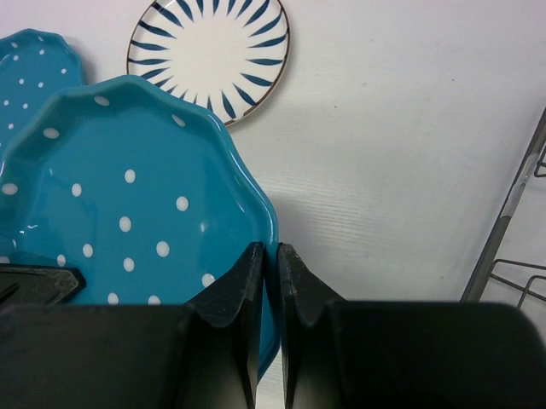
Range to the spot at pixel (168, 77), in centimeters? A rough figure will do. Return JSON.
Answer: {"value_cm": 40}
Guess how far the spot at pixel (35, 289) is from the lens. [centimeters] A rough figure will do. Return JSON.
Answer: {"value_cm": 19}
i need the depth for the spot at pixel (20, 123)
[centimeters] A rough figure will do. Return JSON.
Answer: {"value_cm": 44}
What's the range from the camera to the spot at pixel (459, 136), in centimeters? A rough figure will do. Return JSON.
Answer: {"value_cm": 33}
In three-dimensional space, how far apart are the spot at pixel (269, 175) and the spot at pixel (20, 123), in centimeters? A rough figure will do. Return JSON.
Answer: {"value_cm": 35}
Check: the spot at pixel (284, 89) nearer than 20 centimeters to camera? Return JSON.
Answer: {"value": false}
